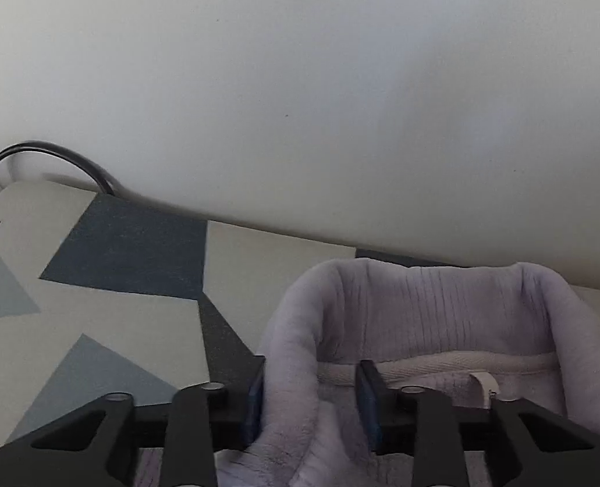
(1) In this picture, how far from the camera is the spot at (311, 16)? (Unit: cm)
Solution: 23.5 centimeters.
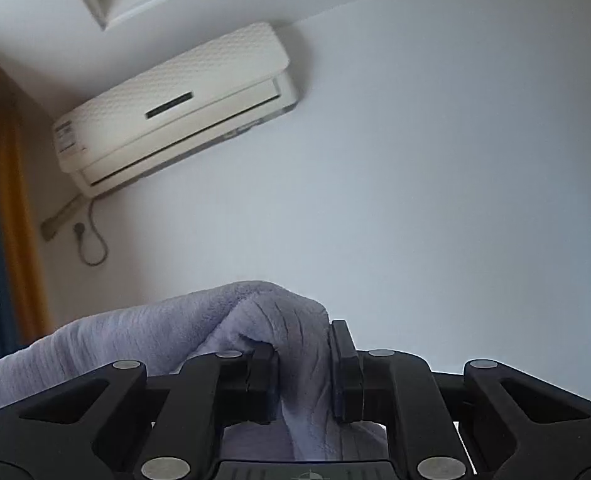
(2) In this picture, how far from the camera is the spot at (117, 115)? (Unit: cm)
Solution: 144.2 centimeters.
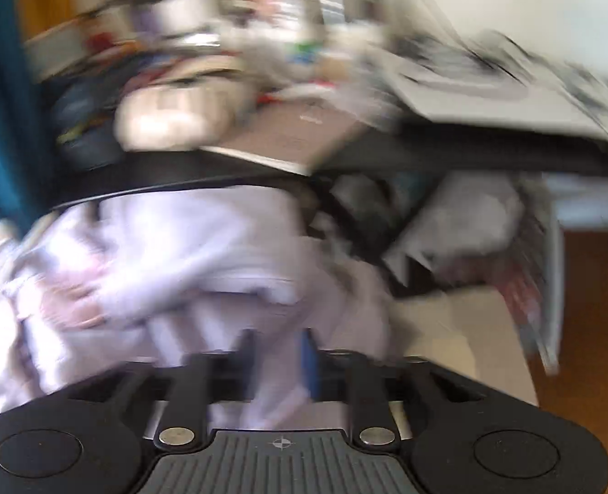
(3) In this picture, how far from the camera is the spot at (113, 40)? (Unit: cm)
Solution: 57.5 centimeters.
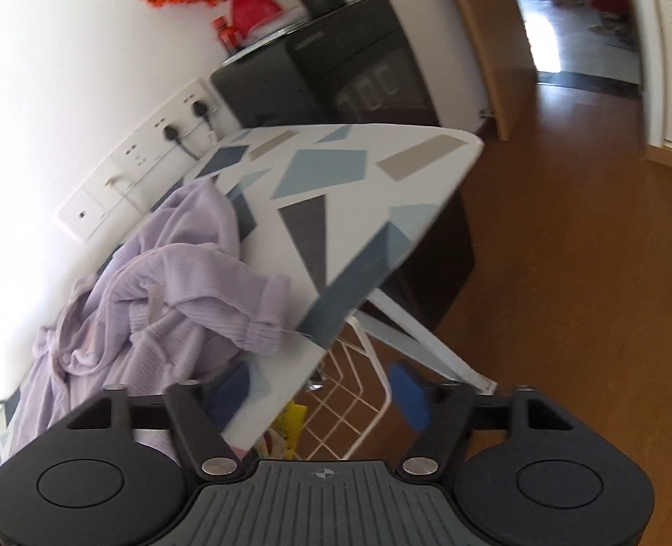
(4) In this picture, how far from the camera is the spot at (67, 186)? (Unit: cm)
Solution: 53.5 centimeters.
